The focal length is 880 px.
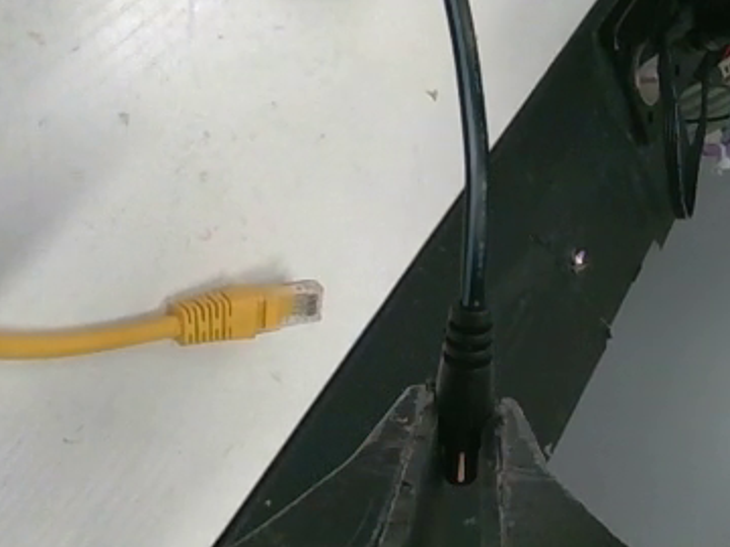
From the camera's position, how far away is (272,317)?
0.259 m

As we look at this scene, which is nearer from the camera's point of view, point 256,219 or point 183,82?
point 183,82

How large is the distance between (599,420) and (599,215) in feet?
0.340

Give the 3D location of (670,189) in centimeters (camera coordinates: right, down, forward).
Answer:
(16.7, -4.6, 46.3)

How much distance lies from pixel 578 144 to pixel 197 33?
0.667 feet

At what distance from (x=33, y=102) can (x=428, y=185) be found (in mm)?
145

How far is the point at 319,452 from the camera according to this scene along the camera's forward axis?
0.962ft

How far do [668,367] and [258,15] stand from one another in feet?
1.080

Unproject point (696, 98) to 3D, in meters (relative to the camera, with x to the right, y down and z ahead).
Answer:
(0.182, -0.097, 0.465)

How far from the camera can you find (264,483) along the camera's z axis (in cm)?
27.9

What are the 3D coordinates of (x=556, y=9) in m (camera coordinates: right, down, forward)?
(0.084, -0.114, 0.376)

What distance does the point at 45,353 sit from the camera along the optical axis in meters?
0.221

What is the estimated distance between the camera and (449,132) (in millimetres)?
329

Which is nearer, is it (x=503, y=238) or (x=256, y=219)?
(x=256, y=219)

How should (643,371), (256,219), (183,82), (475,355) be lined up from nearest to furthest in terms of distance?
(475,355), (183,82), (256,219), (643,371)

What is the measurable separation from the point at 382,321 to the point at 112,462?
0.348ft

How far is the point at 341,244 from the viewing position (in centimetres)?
29.4

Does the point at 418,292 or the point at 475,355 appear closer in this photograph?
the point at 475,355

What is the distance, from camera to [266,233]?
27.2cm

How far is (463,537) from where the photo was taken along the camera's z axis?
1.160 ft

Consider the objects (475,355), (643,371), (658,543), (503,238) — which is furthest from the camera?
(658,543)

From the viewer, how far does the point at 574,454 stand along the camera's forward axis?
1.355 feet

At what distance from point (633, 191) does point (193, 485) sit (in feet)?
0.903
